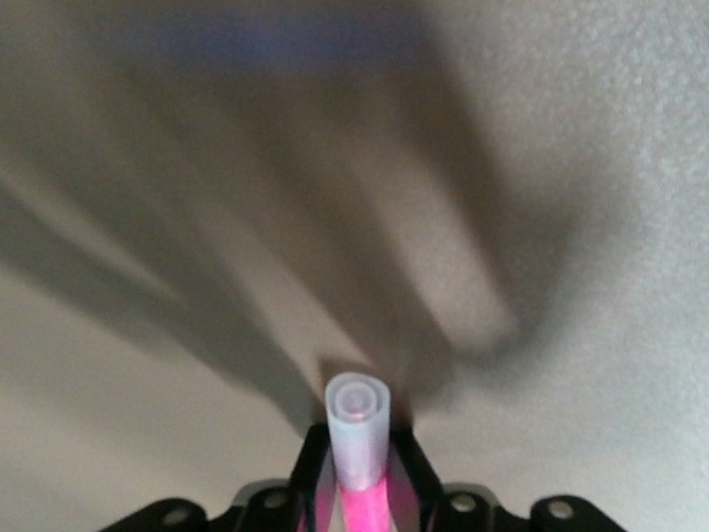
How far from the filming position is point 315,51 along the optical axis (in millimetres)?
75

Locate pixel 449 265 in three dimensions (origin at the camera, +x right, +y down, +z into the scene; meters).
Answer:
(0.017, 0.000, 0.099)

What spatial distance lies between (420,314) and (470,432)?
48mm

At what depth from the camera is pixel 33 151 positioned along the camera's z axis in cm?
9.4

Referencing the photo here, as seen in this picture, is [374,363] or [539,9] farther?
[374,363]

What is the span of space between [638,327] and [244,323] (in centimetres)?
7.9

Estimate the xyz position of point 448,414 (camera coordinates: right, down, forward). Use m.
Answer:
(0.023, 0.036, 0.135)

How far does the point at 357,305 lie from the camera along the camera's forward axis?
111 mm

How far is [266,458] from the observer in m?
0.166

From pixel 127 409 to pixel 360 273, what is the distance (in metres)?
0.089

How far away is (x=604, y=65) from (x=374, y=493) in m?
0.125

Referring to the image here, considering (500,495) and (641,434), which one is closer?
(641,434)

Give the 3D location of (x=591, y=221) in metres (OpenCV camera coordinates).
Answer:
(0.038, -0.007, 0.087)

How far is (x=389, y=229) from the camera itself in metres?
0.095

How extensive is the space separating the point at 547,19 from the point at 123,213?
0.076m

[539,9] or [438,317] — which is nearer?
[539,9]

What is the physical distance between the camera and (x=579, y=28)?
2.61 inches

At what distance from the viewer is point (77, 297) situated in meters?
0.121

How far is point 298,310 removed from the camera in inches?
4.49

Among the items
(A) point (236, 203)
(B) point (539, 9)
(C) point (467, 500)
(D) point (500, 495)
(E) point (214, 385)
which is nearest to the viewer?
(B) point (539, 9)

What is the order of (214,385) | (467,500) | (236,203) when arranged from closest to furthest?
(236,203) < (467,500) < (214,385)

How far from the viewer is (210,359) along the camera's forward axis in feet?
0.431

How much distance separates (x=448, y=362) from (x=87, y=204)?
0.076m
